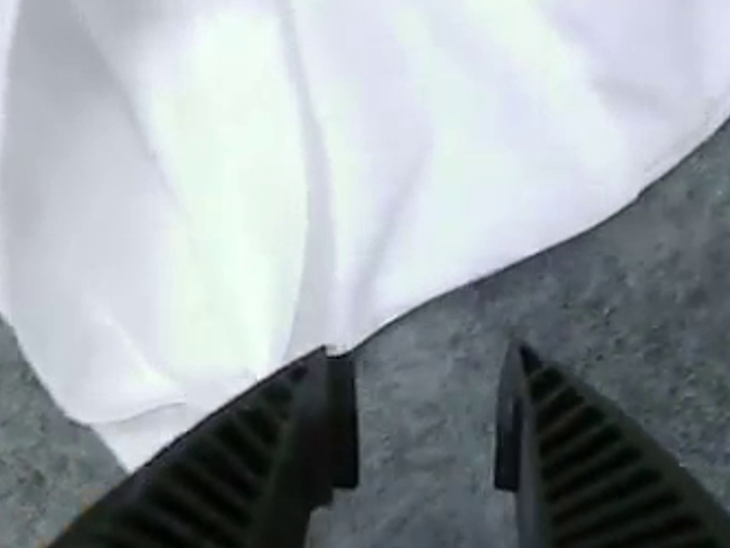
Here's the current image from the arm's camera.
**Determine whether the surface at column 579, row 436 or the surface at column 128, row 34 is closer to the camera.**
surface at column 579, row 436

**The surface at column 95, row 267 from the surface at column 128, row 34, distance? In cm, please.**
4.2

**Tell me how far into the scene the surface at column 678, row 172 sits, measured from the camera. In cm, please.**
18.4

